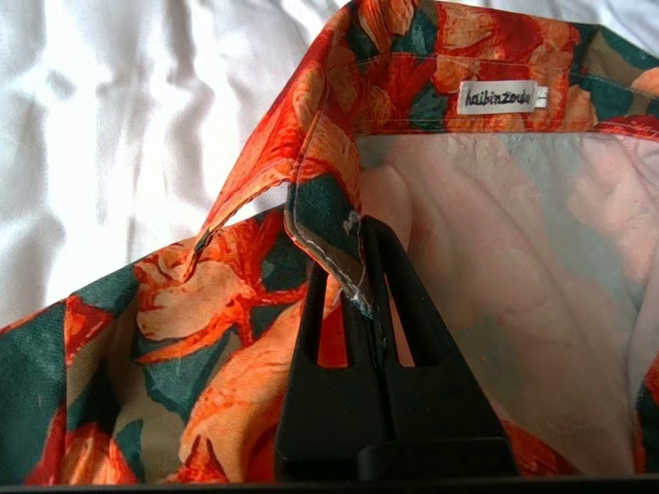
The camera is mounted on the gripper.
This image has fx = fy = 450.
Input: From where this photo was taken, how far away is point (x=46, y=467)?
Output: I'd say 12.6 centimetres.
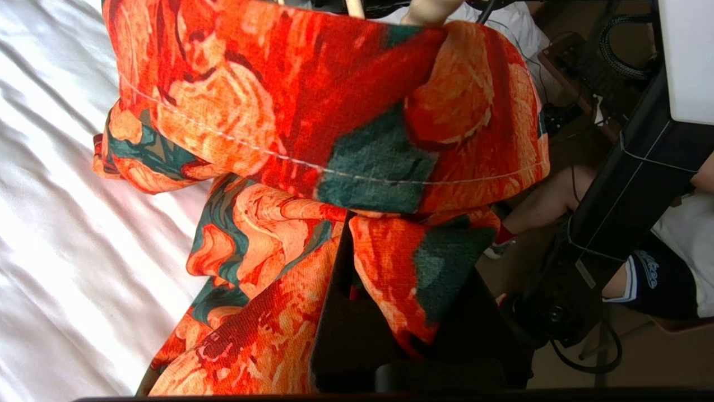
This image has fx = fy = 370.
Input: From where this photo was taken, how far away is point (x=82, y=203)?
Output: I'd say 36.3 centimetres.
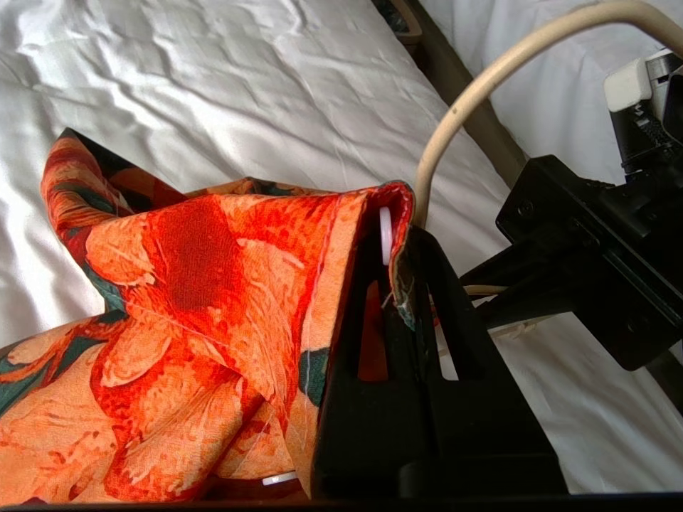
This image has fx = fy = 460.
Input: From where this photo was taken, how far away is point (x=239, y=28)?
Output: I'd say 54.0 centimetres.
